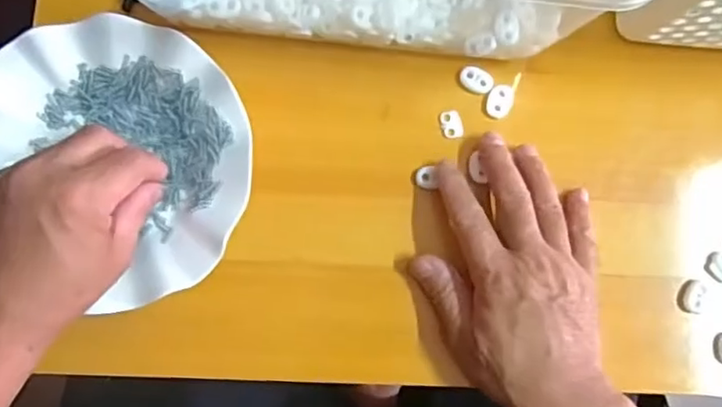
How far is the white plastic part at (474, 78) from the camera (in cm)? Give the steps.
Endpoints: (458, 80), (494, 80)
Actual size ≈ 2.4 cm
Size in pixels = 494 − 458 = 36 px
Focal length ≈ 620 px
Depth = focal length × actual size / size in pixels = 620 × 2.4 / 36 = 41.3 cm
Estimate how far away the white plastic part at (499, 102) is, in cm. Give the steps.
Endpoints: (499, 84), (499, 119)
Actual size ≈ 2.4 cm
Size in pixels = 119 − 84 = 35 px
Depth = focal length × actual size / size in pixels = 620 × 2.4 / 35 = 42.5 cm
